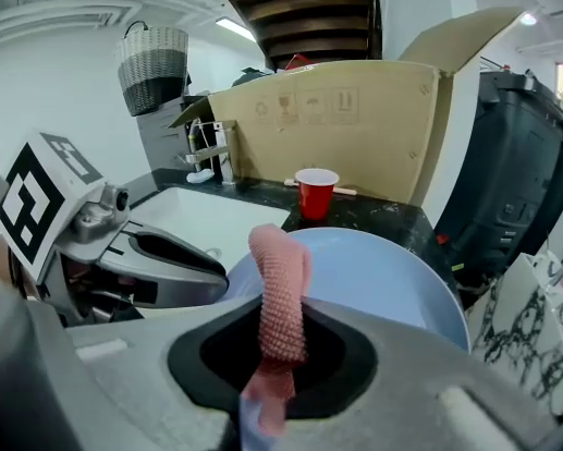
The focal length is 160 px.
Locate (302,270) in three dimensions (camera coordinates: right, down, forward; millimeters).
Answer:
(13, 28, 101)

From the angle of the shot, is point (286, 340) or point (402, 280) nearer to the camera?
point (286, 340)

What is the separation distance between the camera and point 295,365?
0.221ft

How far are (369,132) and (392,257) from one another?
23.7cm

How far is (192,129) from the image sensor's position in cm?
62.1

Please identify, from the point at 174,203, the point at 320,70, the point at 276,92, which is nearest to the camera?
the point at 320,70

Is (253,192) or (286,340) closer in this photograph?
(286,340)

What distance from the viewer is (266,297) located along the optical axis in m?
0.089

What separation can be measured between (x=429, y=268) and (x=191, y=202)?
0.544 meters

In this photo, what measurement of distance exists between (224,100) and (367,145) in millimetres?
358

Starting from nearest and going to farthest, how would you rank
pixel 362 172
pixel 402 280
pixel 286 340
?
pixel 286 340 < pixel 402 280 < pixel 362 172

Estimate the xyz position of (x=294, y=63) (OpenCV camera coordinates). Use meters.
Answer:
(0.058, -0.700, 0.530)

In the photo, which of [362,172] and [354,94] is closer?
[354,94]

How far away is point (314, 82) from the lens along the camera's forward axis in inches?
9.49

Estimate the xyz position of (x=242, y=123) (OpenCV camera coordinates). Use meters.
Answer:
(-0.100, -0.257, 0.368)

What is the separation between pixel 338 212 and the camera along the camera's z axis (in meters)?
0.323

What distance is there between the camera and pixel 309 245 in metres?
0.221

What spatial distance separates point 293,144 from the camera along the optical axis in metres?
0.355

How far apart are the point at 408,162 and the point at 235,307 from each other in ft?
1.263

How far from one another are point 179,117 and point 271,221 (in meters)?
0.469

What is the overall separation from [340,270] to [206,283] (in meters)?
0.160

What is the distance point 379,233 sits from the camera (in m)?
0.268

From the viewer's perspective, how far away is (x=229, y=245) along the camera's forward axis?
1.022ft
